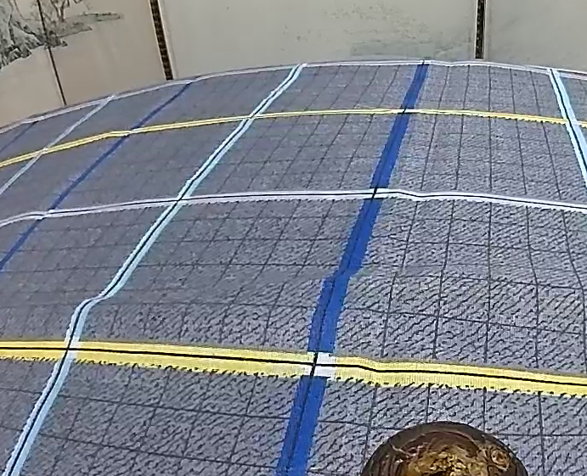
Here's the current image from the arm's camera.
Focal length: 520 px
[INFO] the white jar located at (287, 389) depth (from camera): Not in frame.
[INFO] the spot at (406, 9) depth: 695 millimetres.
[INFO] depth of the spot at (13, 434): 167 millimetres.
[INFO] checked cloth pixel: (529, 283)
